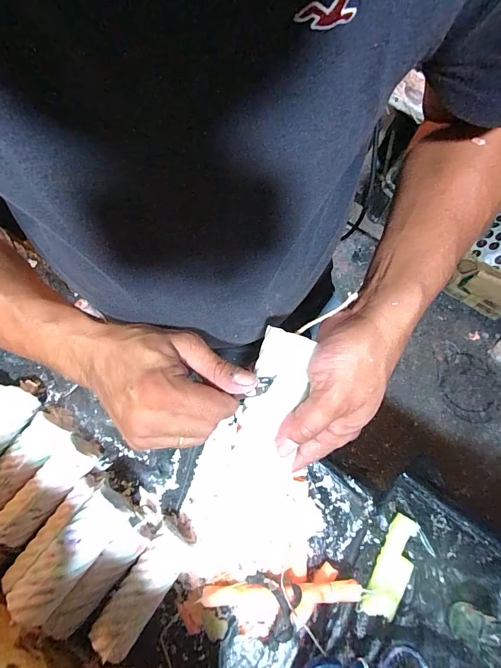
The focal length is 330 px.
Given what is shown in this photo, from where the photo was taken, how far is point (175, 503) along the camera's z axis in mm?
462

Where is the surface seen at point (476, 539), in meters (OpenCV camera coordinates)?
(0.316, 0.287, 0.458)

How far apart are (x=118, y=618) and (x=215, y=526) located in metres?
0.143

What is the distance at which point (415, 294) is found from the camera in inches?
9.15

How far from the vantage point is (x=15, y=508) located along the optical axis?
415 mm

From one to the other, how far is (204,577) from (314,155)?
0.497m

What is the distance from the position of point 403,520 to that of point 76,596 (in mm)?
424

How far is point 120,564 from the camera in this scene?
1.338 feet

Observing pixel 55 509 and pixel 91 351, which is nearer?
pixel 91 351

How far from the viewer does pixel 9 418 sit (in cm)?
45.1

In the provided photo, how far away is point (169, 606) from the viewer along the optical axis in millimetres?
423

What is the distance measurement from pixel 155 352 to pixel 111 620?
1.210 feet

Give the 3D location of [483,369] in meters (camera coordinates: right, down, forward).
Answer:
(0.916, 0.138, 1.288)

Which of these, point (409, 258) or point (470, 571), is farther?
point (470, 571)

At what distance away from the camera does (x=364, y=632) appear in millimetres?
419

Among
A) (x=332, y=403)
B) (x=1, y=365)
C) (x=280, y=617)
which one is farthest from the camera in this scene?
(x=1, y=365)

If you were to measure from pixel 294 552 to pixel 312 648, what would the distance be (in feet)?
0.358

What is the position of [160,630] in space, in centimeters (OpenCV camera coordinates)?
(-11.4, 37.6, 41.4)

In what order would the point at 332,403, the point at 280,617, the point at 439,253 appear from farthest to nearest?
the point at 280,617 > the point at 439,253 > the point at 332,403

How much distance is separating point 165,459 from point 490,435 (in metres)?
1.278

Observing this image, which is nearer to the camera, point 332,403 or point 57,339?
point 332,403

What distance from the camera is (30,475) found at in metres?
0.443

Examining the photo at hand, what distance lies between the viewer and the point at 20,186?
175 mm
